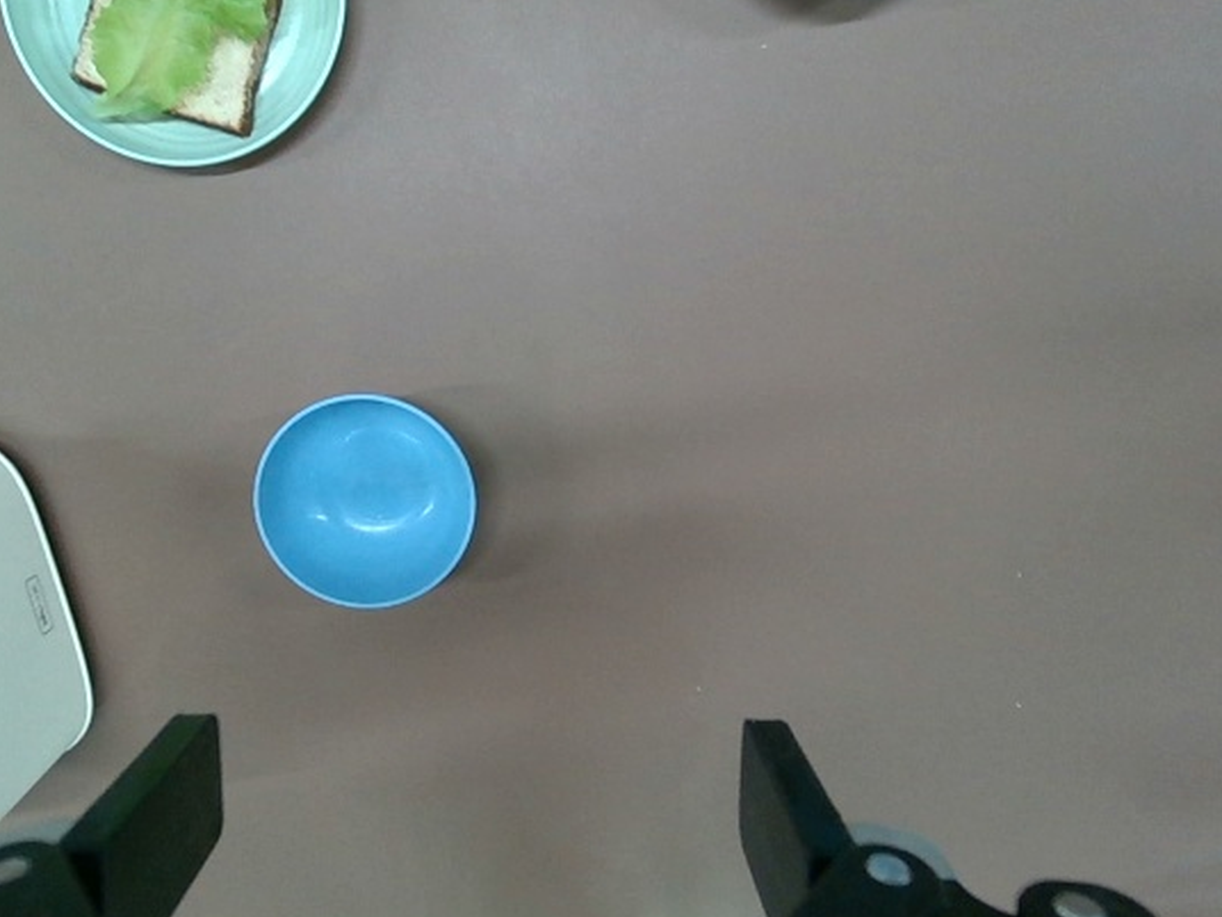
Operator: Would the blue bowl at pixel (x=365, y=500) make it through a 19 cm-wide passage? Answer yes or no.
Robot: Yes.
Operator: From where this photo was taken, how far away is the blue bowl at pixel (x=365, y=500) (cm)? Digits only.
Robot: 58.5
